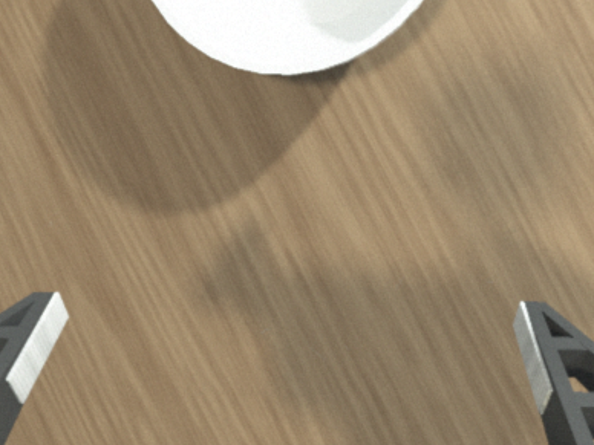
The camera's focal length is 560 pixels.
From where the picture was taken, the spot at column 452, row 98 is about 21.8 centimeters away.
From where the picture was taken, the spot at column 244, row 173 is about 24.6 centimeters away.
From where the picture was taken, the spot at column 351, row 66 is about 22.8 centimeters away.
